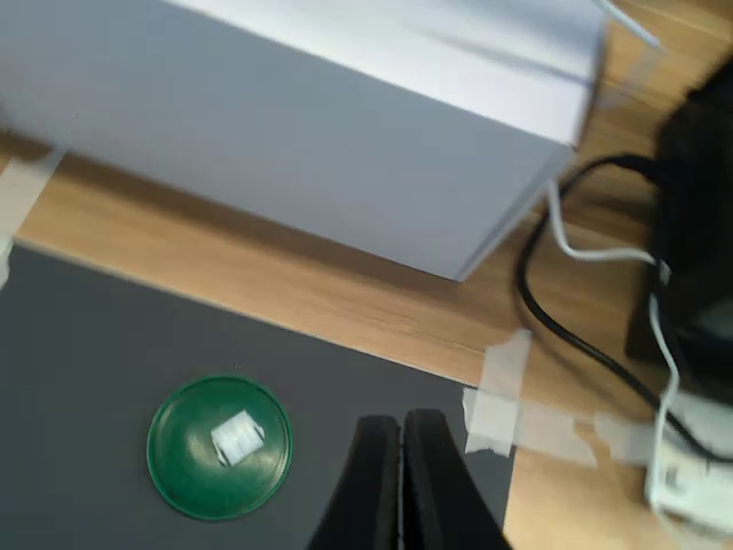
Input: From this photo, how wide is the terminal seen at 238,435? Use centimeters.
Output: About 2.9 cm.
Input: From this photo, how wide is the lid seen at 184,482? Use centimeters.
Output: About 8.9 cm.
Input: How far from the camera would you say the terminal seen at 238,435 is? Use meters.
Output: It's about 0.447 m away.
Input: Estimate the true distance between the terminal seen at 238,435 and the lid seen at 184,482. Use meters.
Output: It comes to 0.042 m.
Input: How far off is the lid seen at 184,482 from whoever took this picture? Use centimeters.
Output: About 43.1 cm.
